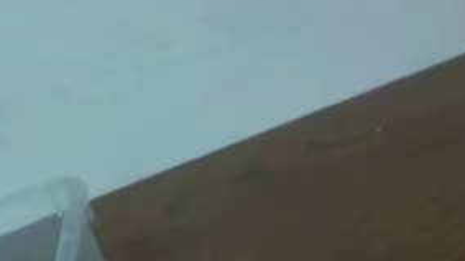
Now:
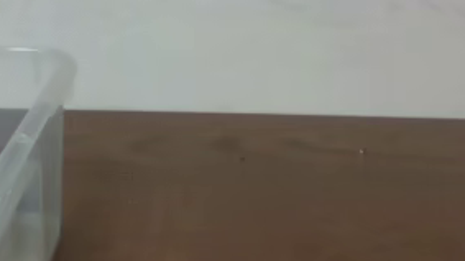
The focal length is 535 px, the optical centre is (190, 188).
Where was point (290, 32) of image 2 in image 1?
[267, 46]
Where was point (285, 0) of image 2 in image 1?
[250, 22]
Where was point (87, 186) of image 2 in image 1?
out of view
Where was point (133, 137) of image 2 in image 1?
[165, 200]
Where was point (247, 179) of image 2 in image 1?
[280, 203]
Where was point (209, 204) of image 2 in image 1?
[252, 243]
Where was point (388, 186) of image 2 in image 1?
[415, 156]
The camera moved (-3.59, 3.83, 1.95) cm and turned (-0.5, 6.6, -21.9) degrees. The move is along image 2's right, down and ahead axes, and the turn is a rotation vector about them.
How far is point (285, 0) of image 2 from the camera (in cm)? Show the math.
Match in image 1: (250, 22)
Lens distortion: small
Without the rotation = (250, 22) rotated by (0.5, -6.6, 21.9) degrees = (247, 42)
Parallax in y = 42 − 0 = 42 px
Pixels from centre = 42 − 188 = -146 px
Depth = (focal length × move down − pixels from centre × move ahead) / parallax = (535 × 3.83 − (-146) × 1.95) / 42 = (2049.05 − (-284.7)) / 42 = 2333.75 / 42 = 55.6 cm
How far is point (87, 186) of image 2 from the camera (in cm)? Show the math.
Match in image 1: out of view, so can't triangulate
Depth by eye ≈ 47.7 cm
